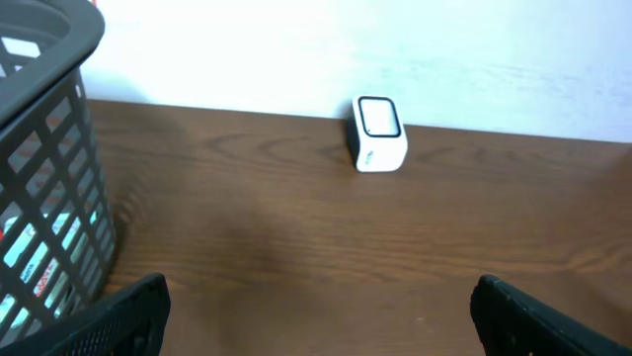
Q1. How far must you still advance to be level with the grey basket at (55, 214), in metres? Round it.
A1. 0.12 m in the pointing direction.

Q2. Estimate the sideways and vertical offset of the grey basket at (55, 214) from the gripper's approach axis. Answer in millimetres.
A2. It's 181 mm to the left and 47 mm down in the gripper's frame.

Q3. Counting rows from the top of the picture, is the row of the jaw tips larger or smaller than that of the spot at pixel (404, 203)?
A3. The row number is larger for the jaw tips.

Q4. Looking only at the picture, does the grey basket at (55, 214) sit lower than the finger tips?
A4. No.

